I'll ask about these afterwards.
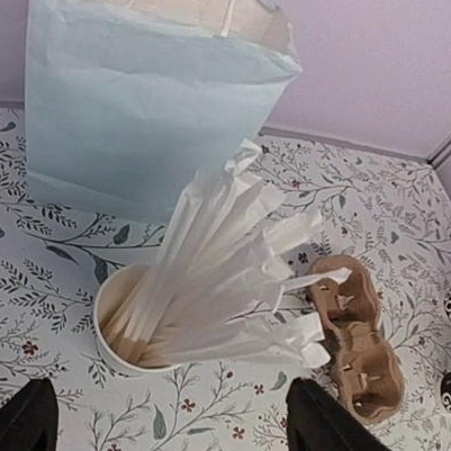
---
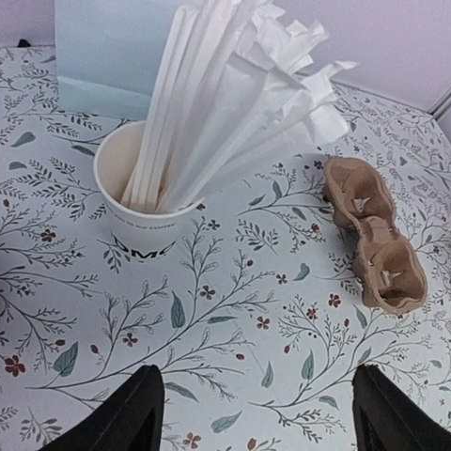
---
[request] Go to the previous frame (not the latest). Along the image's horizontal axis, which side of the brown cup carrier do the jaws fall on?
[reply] left
